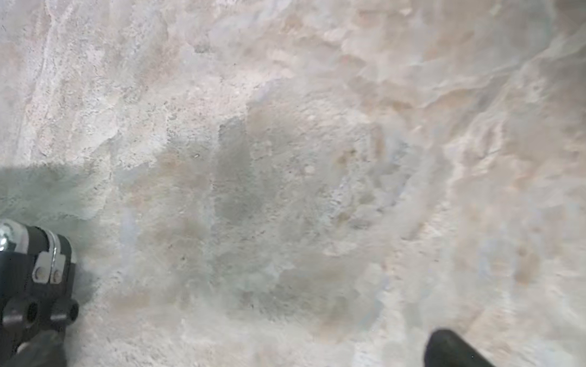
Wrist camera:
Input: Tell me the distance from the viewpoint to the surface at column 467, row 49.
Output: 23.8 cm
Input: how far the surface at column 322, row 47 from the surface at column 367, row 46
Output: 2.9 cm
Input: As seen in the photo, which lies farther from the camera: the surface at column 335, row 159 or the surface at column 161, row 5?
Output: the surface at column 161, row 5
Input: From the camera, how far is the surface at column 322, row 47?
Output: 24.2 cm
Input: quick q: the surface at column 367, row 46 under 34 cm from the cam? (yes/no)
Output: yes
